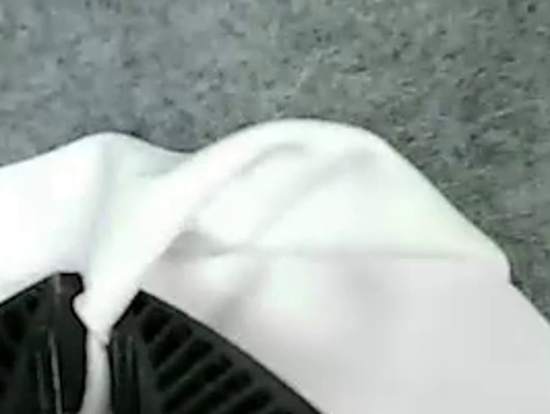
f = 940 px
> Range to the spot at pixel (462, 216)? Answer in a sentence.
The spot at pixel (462, 216) appears at a camera distance of 14.5 cm.
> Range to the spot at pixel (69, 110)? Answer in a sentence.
The spot at pixel (69, 110) appears at a camera distance of 12.6 cm.
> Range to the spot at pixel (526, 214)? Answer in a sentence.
The spot at pixel (526, 214) appears at a camera distance of 14.9 cm.
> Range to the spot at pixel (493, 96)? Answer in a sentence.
The spot at pixel (493, 96) appears at a camera distance of 14.1 cm.
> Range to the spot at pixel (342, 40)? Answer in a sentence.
The spot at pixel (342, 40) appears at a camera distance of 13.3 cm.
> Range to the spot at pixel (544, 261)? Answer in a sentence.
The spot at pixel (544, 261) appears at a camera distance of 15.2 cm.
